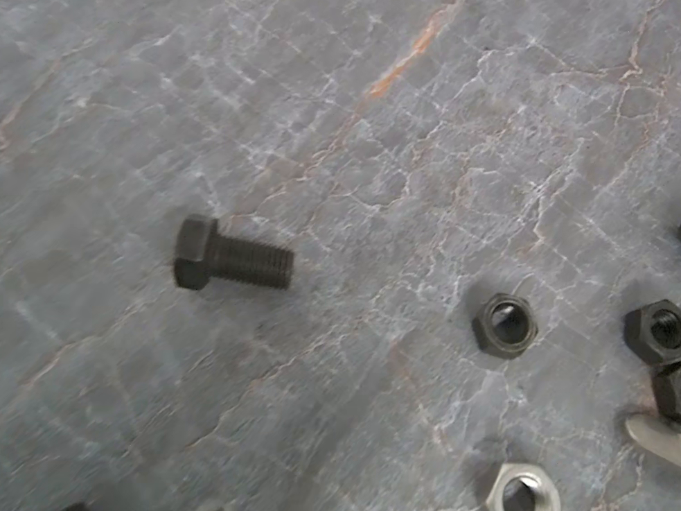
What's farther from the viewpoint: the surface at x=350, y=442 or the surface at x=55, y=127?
surface at x=55, y=127
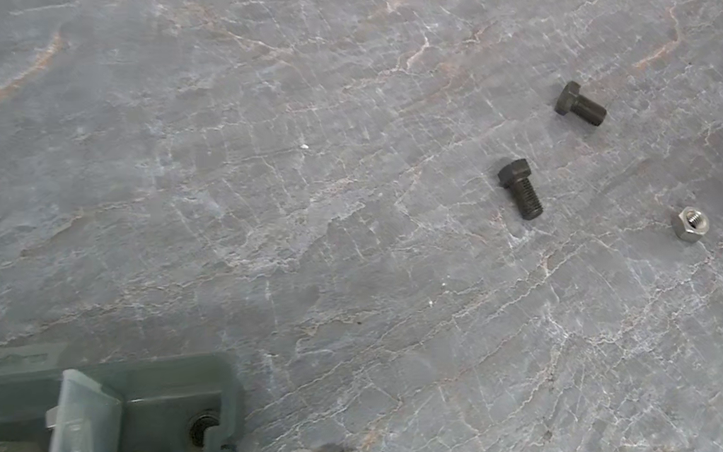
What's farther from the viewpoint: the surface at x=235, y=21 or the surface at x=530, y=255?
surface at x=235, y=21
